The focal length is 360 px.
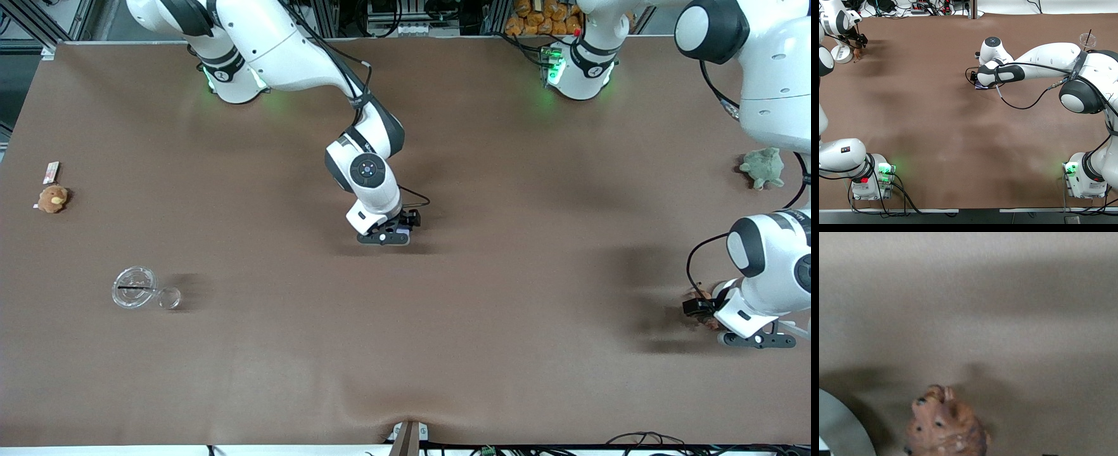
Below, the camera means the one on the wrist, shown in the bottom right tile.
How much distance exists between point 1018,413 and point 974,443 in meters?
0.068

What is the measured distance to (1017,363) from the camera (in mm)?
192

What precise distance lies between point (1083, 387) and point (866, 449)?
127 millimetres

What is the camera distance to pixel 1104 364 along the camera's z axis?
0.186 metres

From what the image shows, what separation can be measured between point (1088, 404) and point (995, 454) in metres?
0.058

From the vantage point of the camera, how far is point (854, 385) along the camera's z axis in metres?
0.208

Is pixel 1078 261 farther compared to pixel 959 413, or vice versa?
pixel 1078 261

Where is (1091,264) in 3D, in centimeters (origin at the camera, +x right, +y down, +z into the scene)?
(6.2, -4.0, 18.1)

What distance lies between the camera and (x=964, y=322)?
194mm

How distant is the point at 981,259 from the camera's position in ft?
0.618

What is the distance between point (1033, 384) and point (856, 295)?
111 millimetres

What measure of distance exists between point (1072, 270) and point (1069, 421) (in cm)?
8.0

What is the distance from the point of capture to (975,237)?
18.8 cm

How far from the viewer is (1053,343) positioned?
7.42 inches

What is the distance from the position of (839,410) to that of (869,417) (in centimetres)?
1.8

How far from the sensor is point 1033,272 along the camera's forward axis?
0.608 ft

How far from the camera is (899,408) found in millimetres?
206

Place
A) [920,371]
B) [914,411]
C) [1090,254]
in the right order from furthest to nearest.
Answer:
[920,371], [1090,254], [914,411]

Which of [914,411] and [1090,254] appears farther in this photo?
[1090,254]

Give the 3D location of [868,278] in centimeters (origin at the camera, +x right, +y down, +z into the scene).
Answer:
(-5.7, -3.7, 19.9)

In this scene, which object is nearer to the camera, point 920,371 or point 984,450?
point 984,450

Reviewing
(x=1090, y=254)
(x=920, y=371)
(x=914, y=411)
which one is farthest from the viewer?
(x=920, y=371)

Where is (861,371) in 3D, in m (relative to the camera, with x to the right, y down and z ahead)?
(-0.063, 0.016, 0.206)
